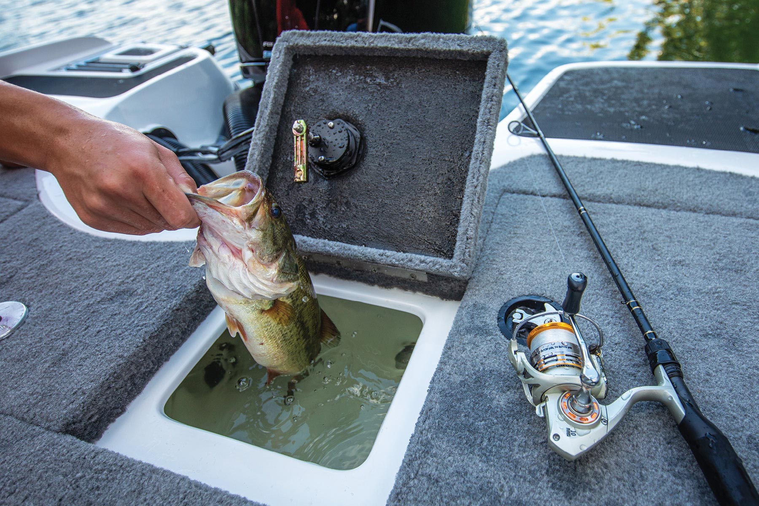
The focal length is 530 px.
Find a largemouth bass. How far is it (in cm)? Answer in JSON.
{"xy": [259, 274], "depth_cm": 59.6}
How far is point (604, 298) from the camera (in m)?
0.713
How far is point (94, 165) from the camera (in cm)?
48.3
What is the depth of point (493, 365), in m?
0.644
